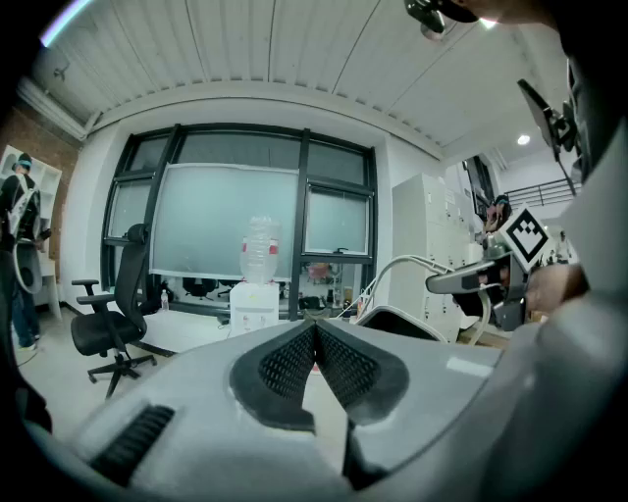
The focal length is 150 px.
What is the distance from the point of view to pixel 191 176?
1244mm

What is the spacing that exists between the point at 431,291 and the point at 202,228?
1727 millimetres

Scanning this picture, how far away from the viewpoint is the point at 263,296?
0.846 m

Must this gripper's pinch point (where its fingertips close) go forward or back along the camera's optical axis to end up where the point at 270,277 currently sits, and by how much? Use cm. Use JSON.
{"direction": "forward", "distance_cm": 86.2}

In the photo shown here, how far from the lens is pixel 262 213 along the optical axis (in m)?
1.447

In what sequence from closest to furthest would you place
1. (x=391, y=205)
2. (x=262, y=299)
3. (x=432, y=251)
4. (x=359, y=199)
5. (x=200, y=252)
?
1. (x=262, y=299)
2. (x=432, y=251)
3. (x=200, y=252)
4. (x=391, y=205)
5. (x=359, y=199)

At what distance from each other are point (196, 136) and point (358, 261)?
8.327 ft

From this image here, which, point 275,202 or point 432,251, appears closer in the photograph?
point 432,251

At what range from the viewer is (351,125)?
4.586 feet

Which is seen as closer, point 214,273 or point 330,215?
point 214,273

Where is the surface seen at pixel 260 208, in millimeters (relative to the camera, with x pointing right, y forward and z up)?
(-549, 1441, 407)

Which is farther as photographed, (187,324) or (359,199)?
(359,199)

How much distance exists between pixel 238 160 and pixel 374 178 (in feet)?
5.412

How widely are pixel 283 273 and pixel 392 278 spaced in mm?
1140

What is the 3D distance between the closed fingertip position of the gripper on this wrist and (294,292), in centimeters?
140.5

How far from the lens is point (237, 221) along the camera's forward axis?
138.1 cm

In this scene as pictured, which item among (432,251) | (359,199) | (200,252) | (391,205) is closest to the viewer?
(432,251)

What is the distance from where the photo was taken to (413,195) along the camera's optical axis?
116.3cm

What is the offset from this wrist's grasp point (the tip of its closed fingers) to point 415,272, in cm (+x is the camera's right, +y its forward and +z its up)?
(87.3, 101.5, -15.8)

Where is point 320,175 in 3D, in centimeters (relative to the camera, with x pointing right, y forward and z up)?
(7.7, 165.3, 87.1)

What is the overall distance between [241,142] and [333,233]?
1.542 m

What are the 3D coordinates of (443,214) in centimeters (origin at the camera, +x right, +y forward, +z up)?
(119.8, 109.6, 31.2)

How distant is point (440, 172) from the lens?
1787 mm

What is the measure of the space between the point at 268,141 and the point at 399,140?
5.647ft

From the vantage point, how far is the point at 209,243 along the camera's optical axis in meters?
1.304

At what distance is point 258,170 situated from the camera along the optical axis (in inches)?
56.50

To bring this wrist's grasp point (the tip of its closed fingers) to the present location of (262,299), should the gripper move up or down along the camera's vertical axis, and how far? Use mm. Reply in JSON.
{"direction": "down", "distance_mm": 262}
